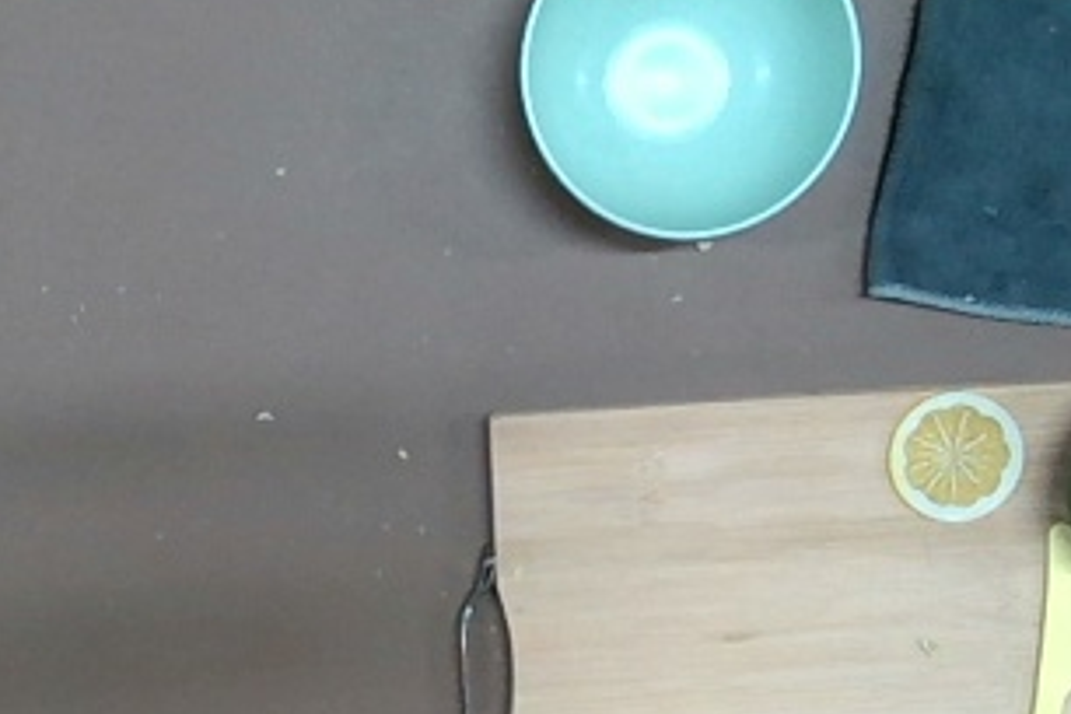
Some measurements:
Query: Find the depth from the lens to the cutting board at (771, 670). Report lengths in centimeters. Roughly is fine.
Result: 62 cm
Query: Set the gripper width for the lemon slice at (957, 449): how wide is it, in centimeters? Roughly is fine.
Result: 6 cm
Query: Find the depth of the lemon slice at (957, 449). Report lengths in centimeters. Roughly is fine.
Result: 60 cm
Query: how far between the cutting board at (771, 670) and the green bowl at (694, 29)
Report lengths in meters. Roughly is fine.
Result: 0.28 m
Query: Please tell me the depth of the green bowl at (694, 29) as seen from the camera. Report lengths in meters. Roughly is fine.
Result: 0.57 m
